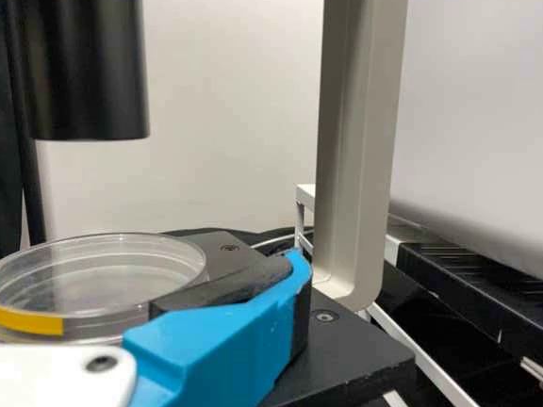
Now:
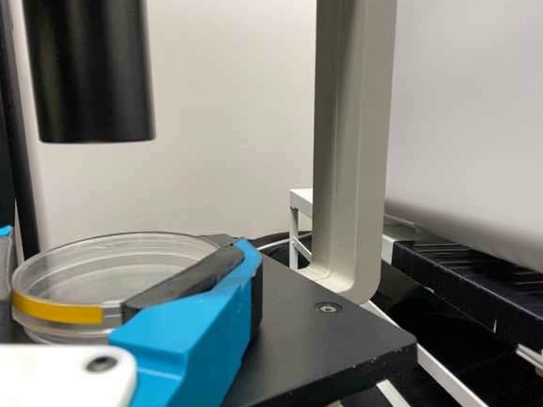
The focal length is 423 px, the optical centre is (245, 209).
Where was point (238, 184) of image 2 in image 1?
[244, 177]
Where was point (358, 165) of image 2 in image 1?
[362, 168]
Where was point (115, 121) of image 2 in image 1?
[107, 119]
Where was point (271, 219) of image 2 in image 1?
[278, 213]
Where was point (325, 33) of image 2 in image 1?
[332, 30]
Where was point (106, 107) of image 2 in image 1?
[98, 107]
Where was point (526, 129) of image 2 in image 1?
[539, 135]
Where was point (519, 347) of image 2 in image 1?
[524, 360]
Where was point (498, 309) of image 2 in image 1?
[503, 318]
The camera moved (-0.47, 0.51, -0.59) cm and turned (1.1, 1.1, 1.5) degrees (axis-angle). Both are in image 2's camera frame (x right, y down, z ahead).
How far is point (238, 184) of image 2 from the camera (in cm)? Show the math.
Same point in image 1: (244, 177)
Lens distortion: small
With the camera's turn undone = (244, 177) rotated by (-1.1, -1.1, -1.5) degrees = (235, 185)
Parallax in x = 235 - 238 = -3 px, too small to triangulate
Estimated depth ≈ 113.6 cm
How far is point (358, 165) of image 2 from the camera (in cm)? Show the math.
Same point in image 1: (362, 168)
Lens distortion: small
With the camera's turn undone = (362, 168) rotated by (-1.1, -1.1, -1.5) degrees = (352, 173)
Parallax in y = 173 - 165 = 8 px, too small to triangulate
Estimated depth ≈ 23.2 cm
